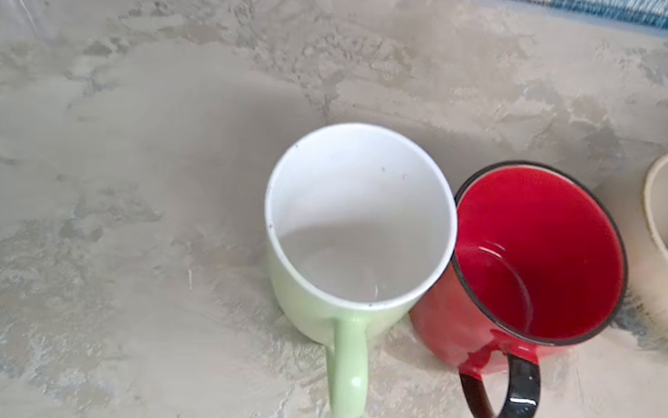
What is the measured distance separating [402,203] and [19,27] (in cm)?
30.7

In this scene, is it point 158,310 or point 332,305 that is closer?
point 332,305

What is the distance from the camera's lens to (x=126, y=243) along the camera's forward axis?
0.294m

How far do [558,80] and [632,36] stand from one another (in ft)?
0.307

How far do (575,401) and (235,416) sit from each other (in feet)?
0.664

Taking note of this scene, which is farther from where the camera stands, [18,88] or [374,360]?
[18,88]

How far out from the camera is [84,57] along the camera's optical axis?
35.4cm

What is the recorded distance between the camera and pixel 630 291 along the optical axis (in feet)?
0.798

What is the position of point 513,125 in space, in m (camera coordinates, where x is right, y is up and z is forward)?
(0.135, 0.056, 0.372)

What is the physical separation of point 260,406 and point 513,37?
339 millimetres

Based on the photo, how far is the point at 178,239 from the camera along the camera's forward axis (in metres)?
0.298

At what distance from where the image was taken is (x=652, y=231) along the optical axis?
0.233m

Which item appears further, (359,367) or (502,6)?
(502,6)

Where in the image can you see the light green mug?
[359, 233]

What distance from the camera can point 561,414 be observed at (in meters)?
0.276

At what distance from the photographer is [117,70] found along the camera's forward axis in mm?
352

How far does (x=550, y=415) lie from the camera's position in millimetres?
275

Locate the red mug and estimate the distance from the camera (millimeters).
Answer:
(538,254), 280 millimeters

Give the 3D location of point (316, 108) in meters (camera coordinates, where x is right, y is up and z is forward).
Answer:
(-0.013, 0.065, 0.357)
